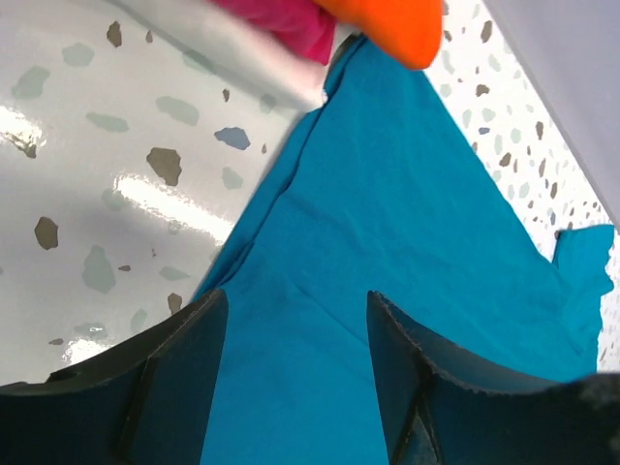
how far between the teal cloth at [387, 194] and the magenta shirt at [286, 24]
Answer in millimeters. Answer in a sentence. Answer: It's about 140 millimeters.
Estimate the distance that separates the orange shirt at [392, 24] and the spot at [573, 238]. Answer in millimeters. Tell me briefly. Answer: Approximately 419 millimeters.
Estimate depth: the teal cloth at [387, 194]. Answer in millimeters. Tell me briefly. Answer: Close to 270 millimeters.
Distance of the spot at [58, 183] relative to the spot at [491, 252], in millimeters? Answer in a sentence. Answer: I'd say 344 millimeters.
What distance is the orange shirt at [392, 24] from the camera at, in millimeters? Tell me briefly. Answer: About 168 millimeters.
